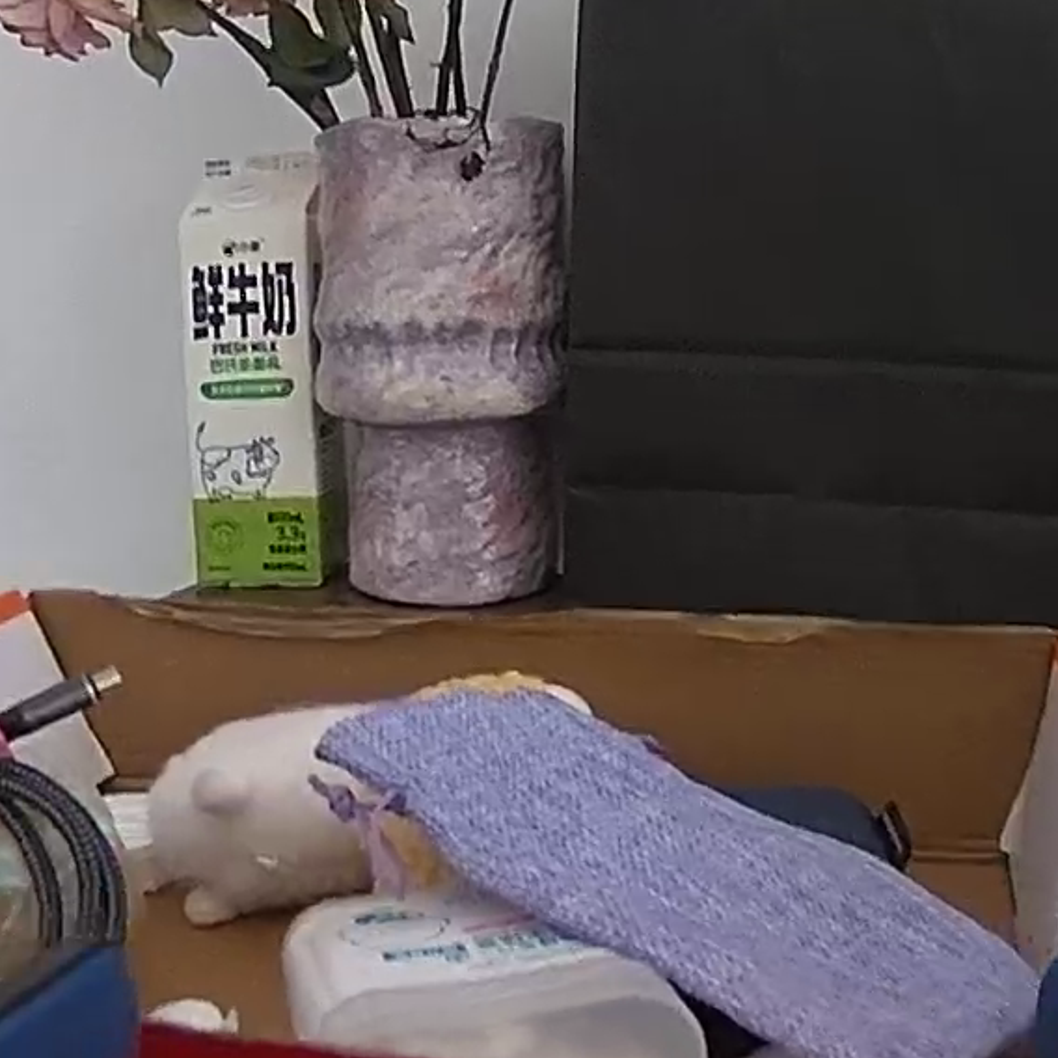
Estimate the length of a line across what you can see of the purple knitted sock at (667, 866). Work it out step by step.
Actual size ~ 14.3 cm
Endpoints: (381, 708), (996, 1049)
Size in the image = sqrt((996 - 381)**2 + (1049 - 708)**2) = 703 px
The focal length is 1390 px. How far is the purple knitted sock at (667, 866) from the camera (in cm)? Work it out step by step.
Distance from the camera = focal length * actual size / size in the image = 1390 * 14.3 / 703 = 28.3 cm
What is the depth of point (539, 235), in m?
0.650
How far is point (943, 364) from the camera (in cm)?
58.0
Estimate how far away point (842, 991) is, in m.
0.242
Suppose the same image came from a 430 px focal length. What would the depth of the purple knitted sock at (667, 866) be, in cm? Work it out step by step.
Distance from the camera = focal length * actual size / size in the image = 430 * 14.3 / 703 = 8.7 cm
